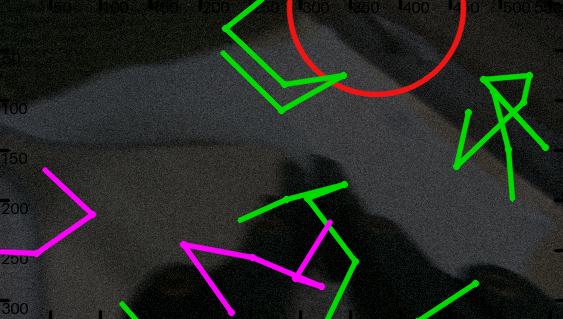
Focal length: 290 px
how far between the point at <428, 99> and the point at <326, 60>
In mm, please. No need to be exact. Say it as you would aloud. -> One thousand six hundred thirty-one millimetres.
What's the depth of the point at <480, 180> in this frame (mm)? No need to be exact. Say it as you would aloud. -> Three hundred seventy-four millimetres.
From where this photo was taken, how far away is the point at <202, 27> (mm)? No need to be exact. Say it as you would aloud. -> Three hundred fifteen millimetres.
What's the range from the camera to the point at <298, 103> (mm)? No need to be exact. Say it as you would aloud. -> Three hundred forty-eight millimetres.
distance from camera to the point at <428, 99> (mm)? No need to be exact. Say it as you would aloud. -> One thousand seven hundred ninety-one millimetres.
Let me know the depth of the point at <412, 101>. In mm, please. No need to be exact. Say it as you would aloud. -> Four hundred thirty-one millimetres.
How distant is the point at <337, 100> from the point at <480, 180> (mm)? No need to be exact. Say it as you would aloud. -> Two hundred fourteen millimetres.
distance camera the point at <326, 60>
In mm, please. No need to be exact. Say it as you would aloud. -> Four hundred eighteen millimetres.
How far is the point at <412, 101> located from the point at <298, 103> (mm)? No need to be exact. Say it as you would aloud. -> One hundred ninety-six millimetres.
